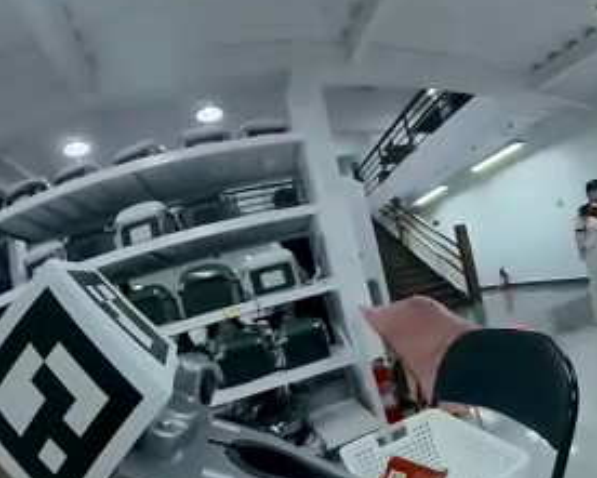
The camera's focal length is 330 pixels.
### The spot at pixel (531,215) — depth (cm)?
The camera is 417.4 cm from the spot at pixel (531,215).

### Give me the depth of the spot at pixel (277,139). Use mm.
Roughly 1912 mm from the viewpoint.

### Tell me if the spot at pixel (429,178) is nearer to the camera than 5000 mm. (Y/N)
N

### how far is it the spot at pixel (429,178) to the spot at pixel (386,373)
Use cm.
479.3 cm

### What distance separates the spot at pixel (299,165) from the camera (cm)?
About 233.8 cm.

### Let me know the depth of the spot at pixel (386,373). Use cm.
I'd estimate 198.4 cm.

